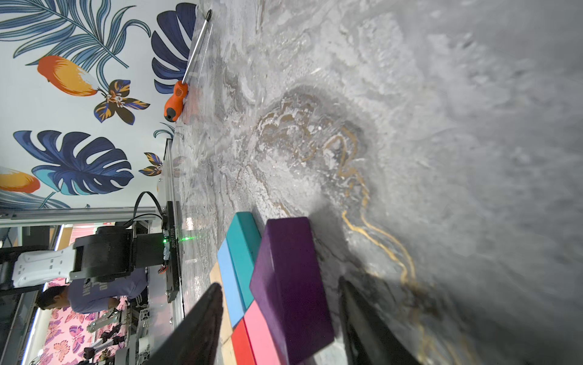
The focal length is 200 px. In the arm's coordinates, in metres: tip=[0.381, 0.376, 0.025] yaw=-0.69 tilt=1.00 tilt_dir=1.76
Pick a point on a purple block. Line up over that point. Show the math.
Purple block: pixel (290, 277)
Where the gripper would land: (283, 294)
Gap right in the picture ≈ 0.007 m
Gap up in the picture ≈ 0.009 m
Picture right, in the arm's axes = (cos(yaw), sin(yaw)) = (cos(-0.69), sin(-0.69)) = (0.771, -0.637)
Picture up, in the arm's axes = (-sin(yaw), cos(yaw)) = (0.637, 0.771)
Move = gap right × picture right + gap up × picture up = 0.007 × (0.771, -0.637) + 0.009 × (0.637, 0.771) = (0.011, 0.002) m
Goal = tip + move = (0.381, 0.376) + (0.011, 0.002) = (0.392, 0.378) m
Length of the move = √(0.011² + 0.002²) = 0.011 m
Lined up already (within 0.02 m)? 0.011 < 0.02, so yes
